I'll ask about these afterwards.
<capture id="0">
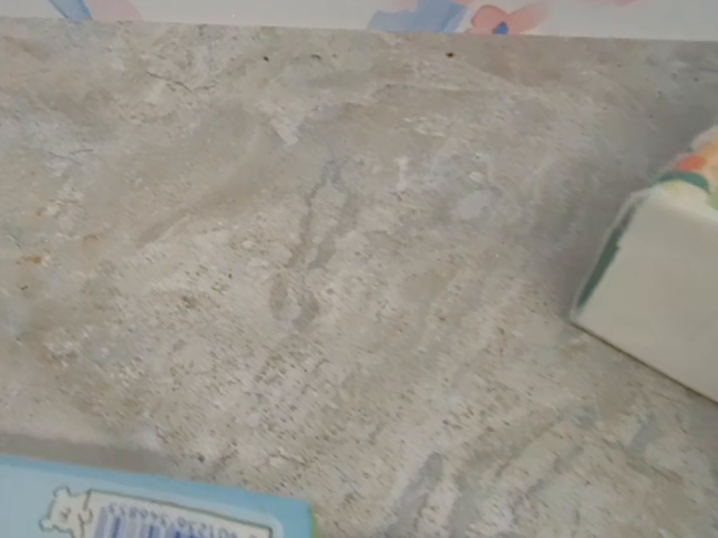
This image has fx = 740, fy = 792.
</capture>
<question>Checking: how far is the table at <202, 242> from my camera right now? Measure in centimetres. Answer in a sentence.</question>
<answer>Measured from the camera, the table at <202, 242> is 28.5 cm away.</answer>
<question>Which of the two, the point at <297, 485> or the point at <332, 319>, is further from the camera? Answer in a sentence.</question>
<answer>Comparing how far the point at <297, 485> and the point at <332, 319> are from the camera, the farther is the point at <332, 319>.</answer>
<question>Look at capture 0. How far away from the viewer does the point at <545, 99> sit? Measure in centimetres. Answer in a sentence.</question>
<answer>Looking through the camera, the point at <545, 99> is about 39.2 cm away.</answer>
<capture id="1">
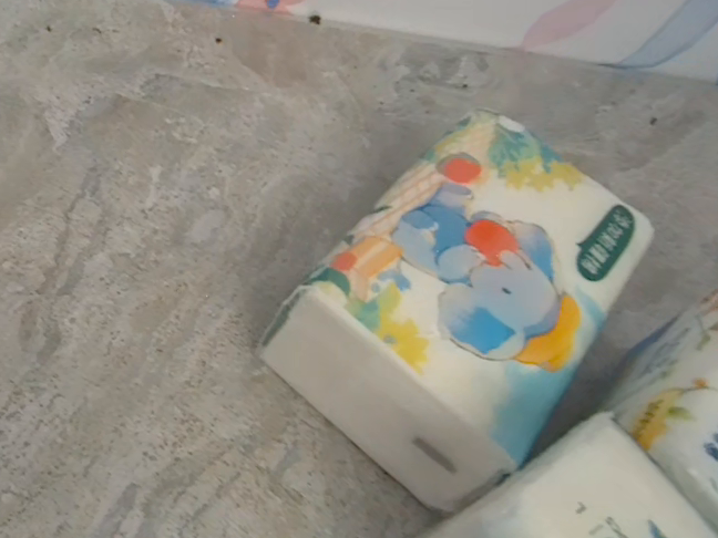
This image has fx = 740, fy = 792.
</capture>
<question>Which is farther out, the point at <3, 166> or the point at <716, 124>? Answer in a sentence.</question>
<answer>Checking the point at <3, 166> against the point at <716, 124>, the farther from the camera turns out to be the point at <716, 124>.</answer>
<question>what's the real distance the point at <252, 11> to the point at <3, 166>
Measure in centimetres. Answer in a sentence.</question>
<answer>In the real scene, the point at <252, 11> and the point at <3, 166> are separated by 18.0 cm, point to point.</answer>
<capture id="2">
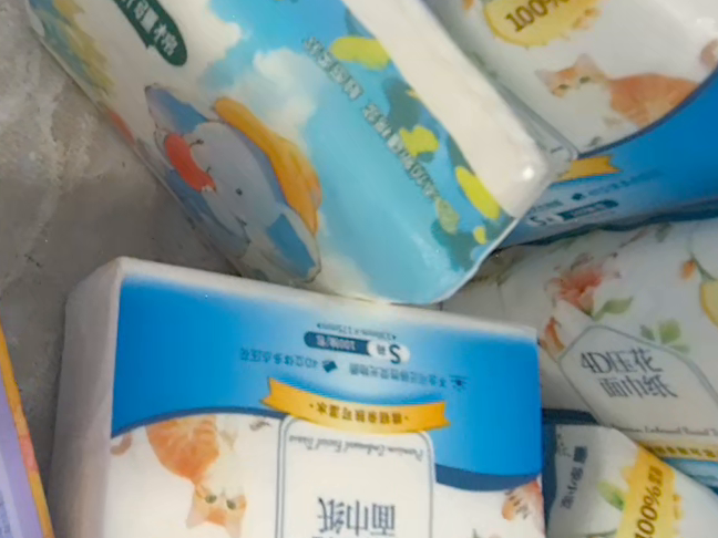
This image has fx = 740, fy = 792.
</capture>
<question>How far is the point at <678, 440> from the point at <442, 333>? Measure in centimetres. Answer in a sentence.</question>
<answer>In the real scene, the point at <678, 440> and the point at <442, 333> are separated by 8.5 cm, point to point.</answer>
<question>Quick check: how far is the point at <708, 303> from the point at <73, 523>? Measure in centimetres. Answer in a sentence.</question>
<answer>The vector from the point at <708, 303> to the point at <73, 523> has a length of 17.0 cm.</answer>
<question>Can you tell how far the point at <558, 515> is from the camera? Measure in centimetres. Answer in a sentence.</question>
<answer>In camera coordinates, the point at <558, 515> has a depth of 25.1 cm.</answer>
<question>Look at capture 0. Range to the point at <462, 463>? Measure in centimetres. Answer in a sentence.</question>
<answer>The distance from the camera to the point at <462, 463> is 23.7 cm.</answer>
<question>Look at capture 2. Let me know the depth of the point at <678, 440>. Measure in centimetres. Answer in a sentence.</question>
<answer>The point at <678, 440> appears at a camera distance of 26.6 cm.</answer>
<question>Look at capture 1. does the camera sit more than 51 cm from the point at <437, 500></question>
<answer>no</answer>
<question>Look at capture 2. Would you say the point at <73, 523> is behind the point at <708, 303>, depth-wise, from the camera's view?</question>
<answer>no</answer>
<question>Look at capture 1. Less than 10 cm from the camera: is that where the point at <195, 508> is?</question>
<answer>no</answer>
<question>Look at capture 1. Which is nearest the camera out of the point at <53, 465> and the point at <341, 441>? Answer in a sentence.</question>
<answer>Of the point at <53, 465> and the point at <341, 441>, nearest the camera position is the point at <53, 465>.</answer>
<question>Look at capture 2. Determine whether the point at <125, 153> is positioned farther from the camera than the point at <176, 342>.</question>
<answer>yes</answer>
